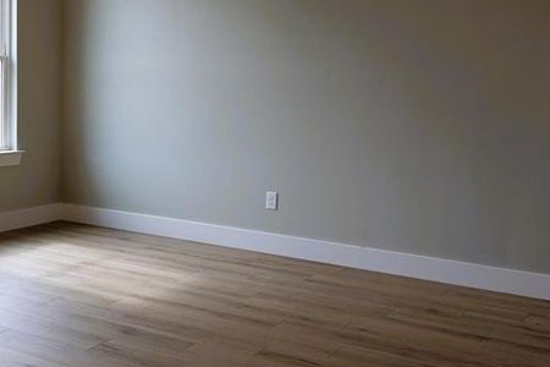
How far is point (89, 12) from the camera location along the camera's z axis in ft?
18.3

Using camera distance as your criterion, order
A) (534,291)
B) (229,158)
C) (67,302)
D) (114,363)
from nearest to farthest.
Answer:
(114,363) < (67,302) < (534,291) < (229,158)

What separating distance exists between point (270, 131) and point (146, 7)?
4.50 feet

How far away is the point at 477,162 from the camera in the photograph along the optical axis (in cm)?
448

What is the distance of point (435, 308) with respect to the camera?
405cm

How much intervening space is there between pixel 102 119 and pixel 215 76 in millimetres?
1080

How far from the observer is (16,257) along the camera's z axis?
4499mm

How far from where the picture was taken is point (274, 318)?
145 inches

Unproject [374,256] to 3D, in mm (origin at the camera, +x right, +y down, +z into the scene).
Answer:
(626, 467, 4779)

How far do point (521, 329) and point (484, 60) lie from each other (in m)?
1.57

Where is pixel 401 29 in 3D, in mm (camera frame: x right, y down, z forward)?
(756, -935, 4583)

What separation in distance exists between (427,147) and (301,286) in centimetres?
116

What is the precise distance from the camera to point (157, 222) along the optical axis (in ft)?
18.0

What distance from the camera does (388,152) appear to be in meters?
4.68

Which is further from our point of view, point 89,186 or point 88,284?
point 89,186

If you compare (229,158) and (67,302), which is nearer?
(67,302)

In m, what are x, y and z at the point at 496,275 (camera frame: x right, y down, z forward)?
(1.28, 0.54, 4.48)

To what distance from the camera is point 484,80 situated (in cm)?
443

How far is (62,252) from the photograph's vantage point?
4.72 meters

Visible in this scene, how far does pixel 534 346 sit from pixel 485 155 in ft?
4.22

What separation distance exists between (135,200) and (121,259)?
995mm

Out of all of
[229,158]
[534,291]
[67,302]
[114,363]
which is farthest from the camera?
[229,158]

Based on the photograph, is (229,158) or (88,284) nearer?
(88,284)
